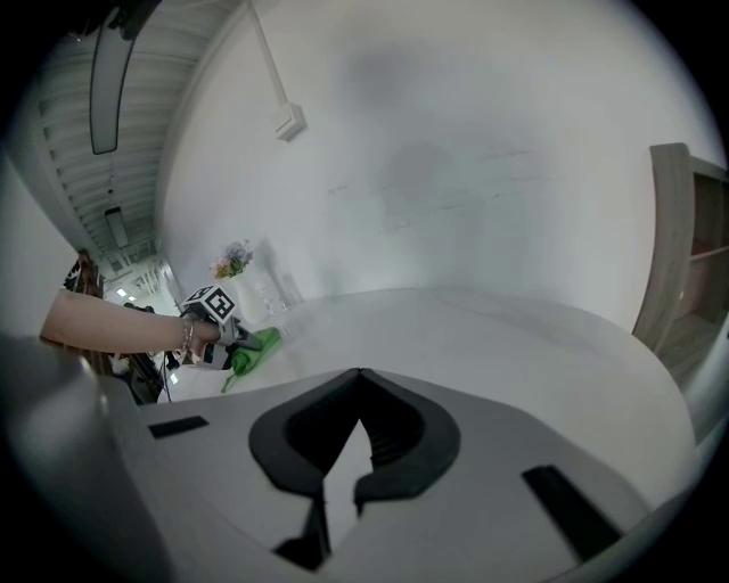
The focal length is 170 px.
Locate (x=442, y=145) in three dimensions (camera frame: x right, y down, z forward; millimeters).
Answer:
(176, -310, 294)

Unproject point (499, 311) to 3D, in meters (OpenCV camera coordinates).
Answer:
(0.234, 0.042, 0.246)

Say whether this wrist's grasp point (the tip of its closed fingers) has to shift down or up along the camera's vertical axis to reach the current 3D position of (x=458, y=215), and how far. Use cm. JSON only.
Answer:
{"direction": "up", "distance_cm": 21.5}

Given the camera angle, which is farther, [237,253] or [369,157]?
[237,253]

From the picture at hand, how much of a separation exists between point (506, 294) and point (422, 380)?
1.167ft

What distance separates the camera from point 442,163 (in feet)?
1.025

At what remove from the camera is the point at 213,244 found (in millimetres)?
853

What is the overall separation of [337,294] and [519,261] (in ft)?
1.763

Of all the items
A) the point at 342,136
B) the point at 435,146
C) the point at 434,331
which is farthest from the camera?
the point at 342,136

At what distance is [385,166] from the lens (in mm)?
364

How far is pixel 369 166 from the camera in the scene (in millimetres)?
378

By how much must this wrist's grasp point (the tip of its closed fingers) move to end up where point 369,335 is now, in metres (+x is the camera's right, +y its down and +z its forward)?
(0.022, 0.042, 0.220)

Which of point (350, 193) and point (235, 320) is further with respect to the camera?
point (350, 193)

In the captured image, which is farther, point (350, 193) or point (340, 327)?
point (350, 193)

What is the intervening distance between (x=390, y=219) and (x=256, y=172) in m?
0.533

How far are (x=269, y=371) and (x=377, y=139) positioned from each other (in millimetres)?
580

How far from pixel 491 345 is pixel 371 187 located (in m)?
0.418

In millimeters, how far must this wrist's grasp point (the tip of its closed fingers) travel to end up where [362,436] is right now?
121

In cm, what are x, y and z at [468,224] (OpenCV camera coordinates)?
(24.4, -14.2, 34.5)

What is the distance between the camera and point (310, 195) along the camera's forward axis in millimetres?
474

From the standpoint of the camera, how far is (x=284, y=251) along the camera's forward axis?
614 millimetres

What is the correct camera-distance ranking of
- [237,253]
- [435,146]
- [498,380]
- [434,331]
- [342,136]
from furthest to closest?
1. [237,253]
2. [342,136]
3. [435,146]
4. [434,331]
5. [498,380]

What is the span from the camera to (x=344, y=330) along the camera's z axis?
371 millimetres

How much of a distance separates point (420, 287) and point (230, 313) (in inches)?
17.66

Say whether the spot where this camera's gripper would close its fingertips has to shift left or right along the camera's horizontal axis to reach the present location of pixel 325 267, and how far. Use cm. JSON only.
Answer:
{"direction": "left", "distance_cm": 11.6}

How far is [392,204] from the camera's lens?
398mm

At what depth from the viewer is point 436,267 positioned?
1.363ft
